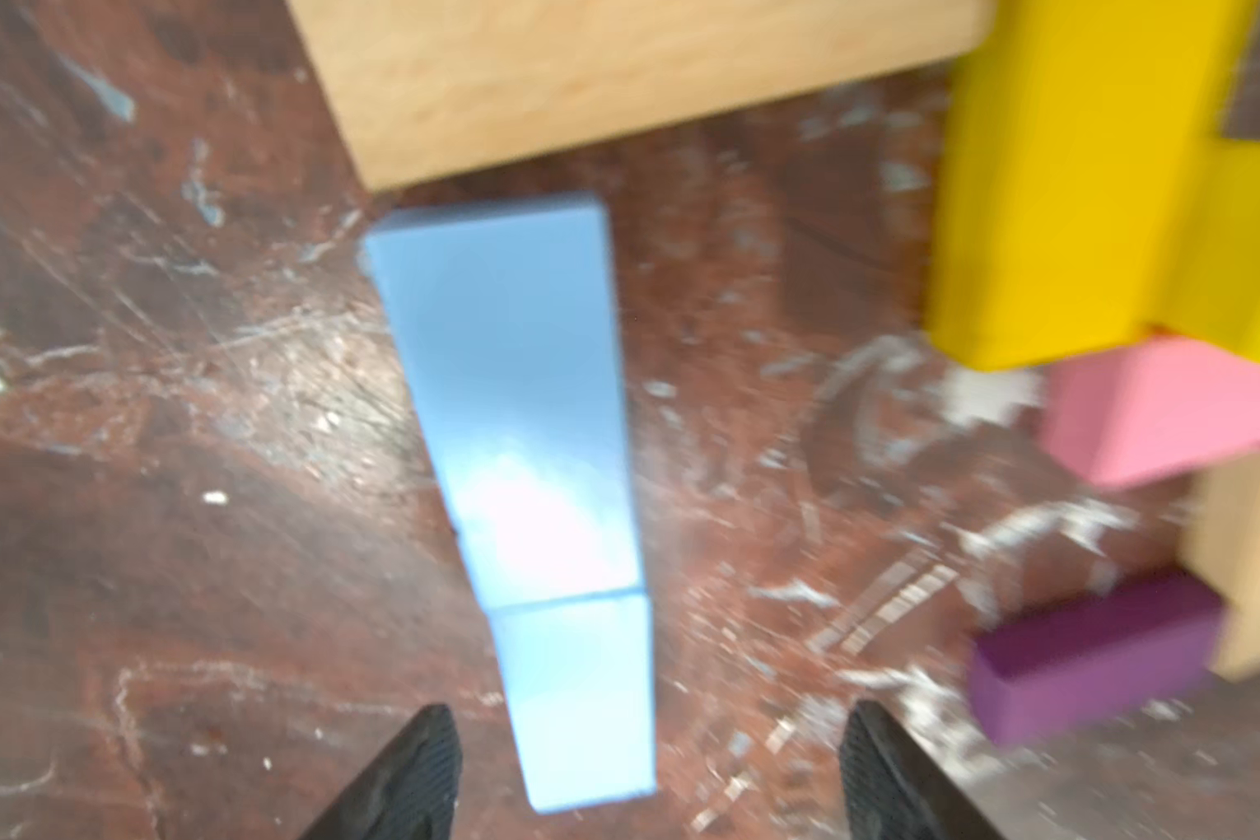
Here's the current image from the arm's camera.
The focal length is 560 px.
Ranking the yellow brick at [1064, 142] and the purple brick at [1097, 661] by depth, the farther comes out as the purple brick.
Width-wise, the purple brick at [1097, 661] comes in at 0.03 metres.
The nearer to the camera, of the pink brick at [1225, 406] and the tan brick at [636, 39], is the tan brick.
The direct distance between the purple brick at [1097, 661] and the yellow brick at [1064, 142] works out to 0.12 metres.
